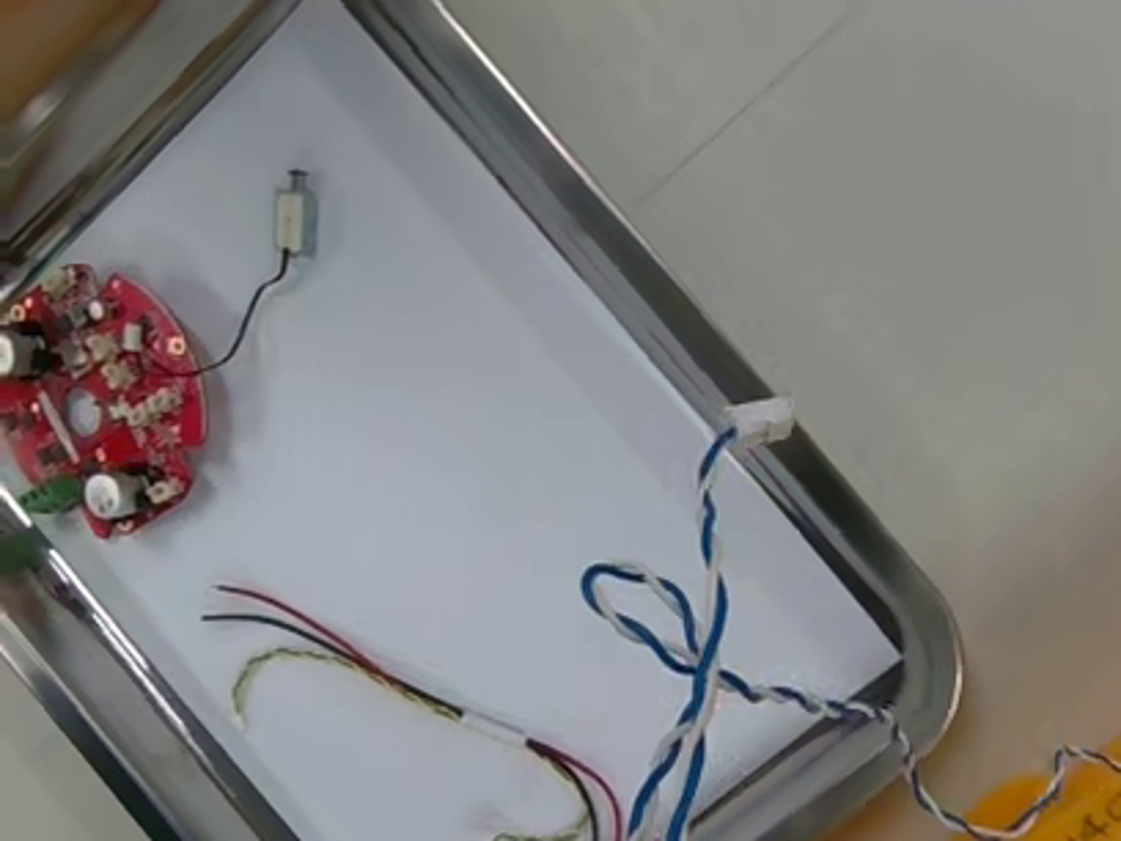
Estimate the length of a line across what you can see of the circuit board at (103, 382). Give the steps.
Actual span: about 8.8 cm
Opposite edges: (103, 287), (103, 537)
Span in pixels = 537 - 287 = 250 px
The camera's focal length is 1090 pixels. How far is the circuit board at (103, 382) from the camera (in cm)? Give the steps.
Depth = focal length * actual span / span in pixels = 1090 * 8.8 / 250 = 38.4 cm
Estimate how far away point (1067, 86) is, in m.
0.337
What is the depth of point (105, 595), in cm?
39.6
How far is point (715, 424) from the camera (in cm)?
35.6
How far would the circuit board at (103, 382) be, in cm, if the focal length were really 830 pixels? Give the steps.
Depth = focal length * actual span / span in pixels = 830 * 8.8 / 250 = 29.2 cm
